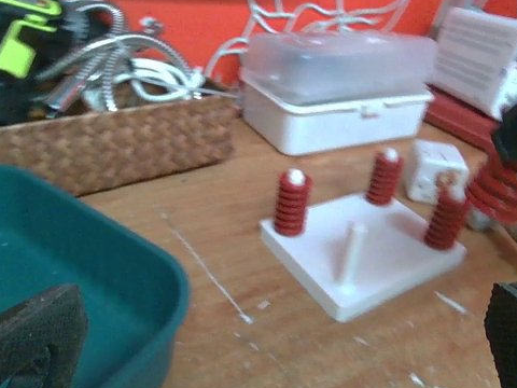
Of the wicker basket and the teal tray, which has the smaller depth?
A: the teal tray
B: the wicker basket
A
How much jaw opening does the large red coil spring at (448, 219) require?
1.1 in
Depth estimate for the large red coil spring at (448, 219), please.
A: 3.4 in
B: 9.0 in
C: 5.6 in
D: 14.7 in
D
